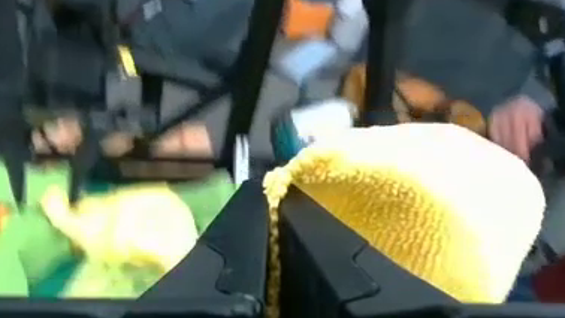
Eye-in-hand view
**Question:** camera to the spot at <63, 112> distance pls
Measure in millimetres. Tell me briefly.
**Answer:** Depth: 406 millimetres.

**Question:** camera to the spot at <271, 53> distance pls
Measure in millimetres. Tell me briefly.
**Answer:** Depth: 686 millimetres.

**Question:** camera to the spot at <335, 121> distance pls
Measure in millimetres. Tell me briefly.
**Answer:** Depth: 1357 millimetres.

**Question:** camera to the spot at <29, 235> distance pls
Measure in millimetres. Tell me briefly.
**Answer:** Depth: 622 millimetres.

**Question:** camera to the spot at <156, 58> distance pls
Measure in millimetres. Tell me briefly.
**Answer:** Depth: 1003 millimetres.

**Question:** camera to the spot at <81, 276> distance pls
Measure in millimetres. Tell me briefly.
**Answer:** Depth: 639 millimetres.

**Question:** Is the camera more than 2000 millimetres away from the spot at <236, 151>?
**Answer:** no

